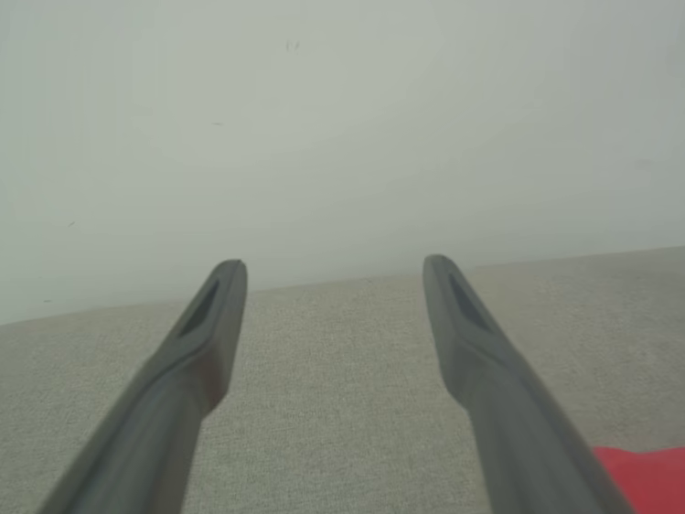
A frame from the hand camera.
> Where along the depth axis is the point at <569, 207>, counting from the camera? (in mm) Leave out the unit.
707
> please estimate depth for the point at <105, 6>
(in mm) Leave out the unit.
509
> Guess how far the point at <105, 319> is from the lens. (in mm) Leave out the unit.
464
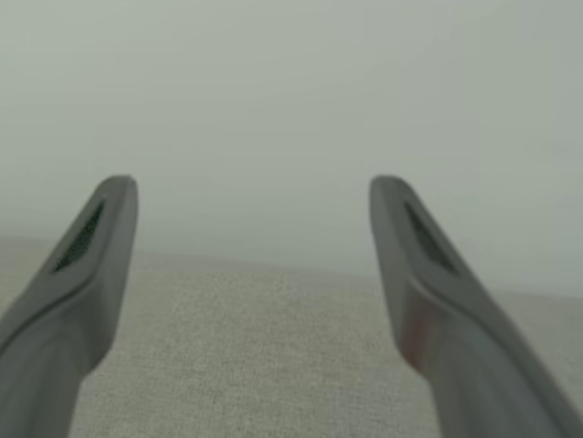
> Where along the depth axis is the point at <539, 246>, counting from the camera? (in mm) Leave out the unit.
657
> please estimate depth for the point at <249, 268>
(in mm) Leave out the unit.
520
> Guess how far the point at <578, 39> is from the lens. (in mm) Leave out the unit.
556
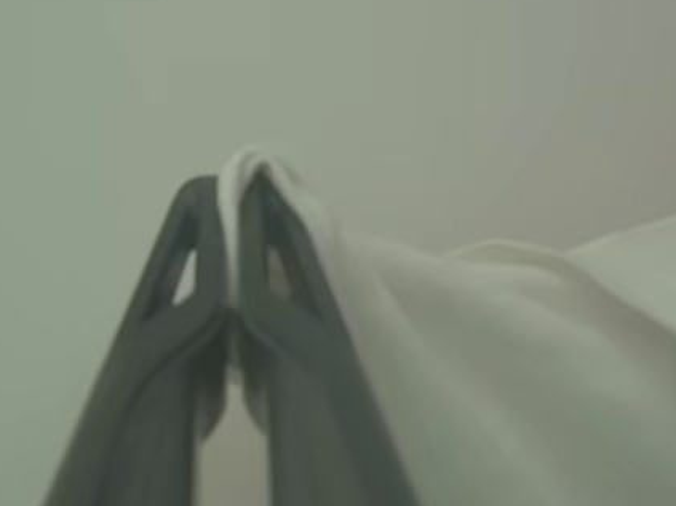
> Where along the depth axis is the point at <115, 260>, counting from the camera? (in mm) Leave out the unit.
229
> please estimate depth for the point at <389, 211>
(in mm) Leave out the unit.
240
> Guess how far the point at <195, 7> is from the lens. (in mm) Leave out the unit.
223
